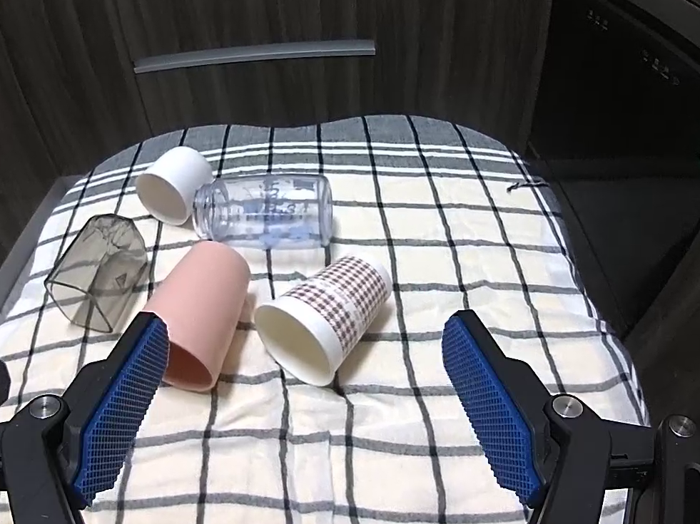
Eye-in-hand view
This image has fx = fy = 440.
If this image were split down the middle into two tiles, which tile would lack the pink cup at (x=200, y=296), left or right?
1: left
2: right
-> 2
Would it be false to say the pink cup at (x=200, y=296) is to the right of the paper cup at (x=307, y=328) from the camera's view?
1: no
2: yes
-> 2
